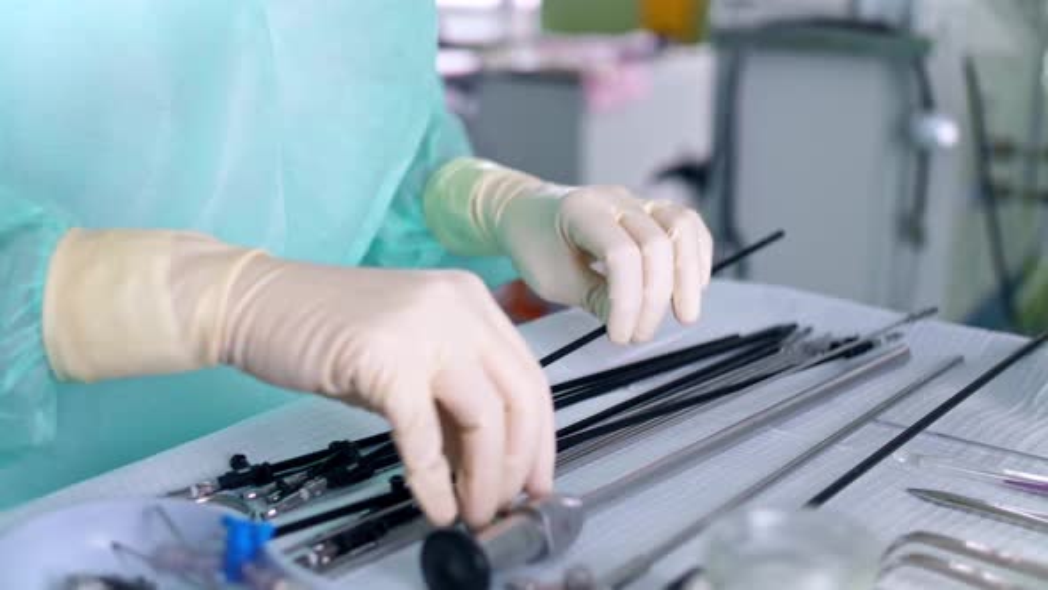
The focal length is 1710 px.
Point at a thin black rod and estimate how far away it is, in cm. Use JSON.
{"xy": [714, 271], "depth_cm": 107.7}
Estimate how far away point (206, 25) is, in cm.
101.1
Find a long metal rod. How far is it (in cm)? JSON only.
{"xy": [846, 350], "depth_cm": 105.5}
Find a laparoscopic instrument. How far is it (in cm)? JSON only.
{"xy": [382, 455], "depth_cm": 91.0}
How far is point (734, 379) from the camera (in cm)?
102.2
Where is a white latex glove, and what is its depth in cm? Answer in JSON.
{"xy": [318, 349], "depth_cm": 82.5}
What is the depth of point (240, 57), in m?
1.021
